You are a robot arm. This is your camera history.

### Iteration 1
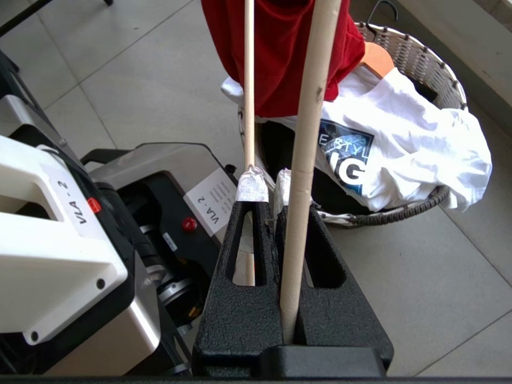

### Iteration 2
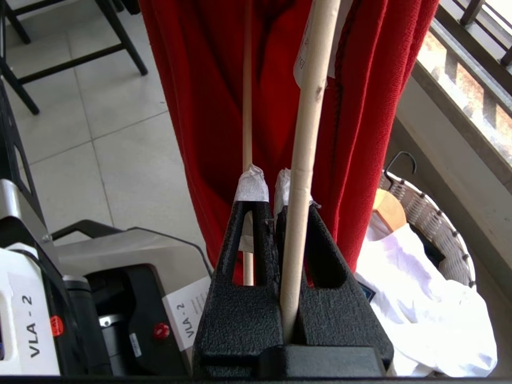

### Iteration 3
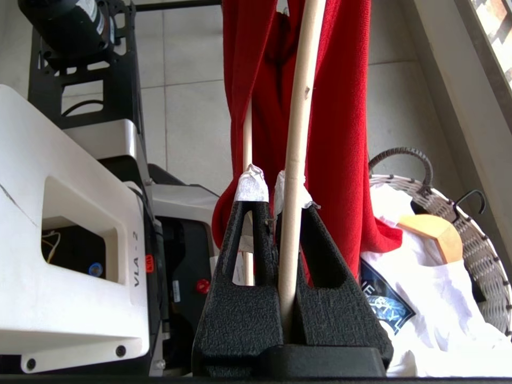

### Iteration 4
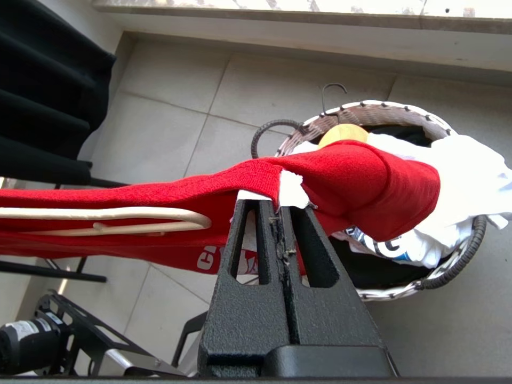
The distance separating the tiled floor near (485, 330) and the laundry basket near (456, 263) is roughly 444 millimetres.
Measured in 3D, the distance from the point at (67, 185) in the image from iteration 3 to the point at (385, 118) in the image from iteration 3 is 1030 millimetres.
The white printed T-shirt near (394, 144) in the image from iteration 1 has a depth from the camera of 544 millimetres.
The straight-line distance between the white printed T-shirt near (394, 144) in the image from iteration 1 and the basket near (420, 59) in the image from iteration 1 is 178 millimetres.
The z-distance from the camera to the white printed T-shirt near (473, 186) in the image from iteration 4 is 508 millimetres.
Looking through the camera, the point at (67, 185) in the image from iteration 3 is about 254 millimetres away.
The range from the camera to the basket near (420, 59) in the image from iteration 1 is 600 millimetres.
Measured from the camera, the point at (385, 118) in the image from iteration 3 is 1094 millimetres away.
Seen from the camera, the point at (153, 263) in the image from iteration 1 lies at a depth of 480 millimetres.
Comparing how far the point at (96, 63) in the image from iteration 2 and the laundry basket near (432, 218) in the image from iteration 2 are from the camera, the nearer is the laundry basket near (432, 218) in the image from iteration 2.
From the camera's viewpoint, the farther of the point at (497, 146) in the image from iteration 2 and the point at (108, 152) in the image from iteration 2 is the point at (108, 152) in the image from iteration 2.
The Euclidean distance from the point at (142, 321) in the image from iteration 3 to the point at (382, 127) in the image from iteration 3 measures 952 millimetres.
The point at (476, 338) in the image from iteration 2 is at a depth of 472 millimetres.
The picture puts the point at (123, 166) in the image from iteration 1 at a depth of 743 millimetres.
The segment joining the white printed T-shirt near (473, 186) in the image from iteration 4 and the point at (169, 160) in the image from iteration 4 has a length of 1082 millimetres.
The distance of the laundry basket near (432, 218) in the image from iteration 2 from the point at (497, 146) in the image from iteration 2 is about 245 millimetres.
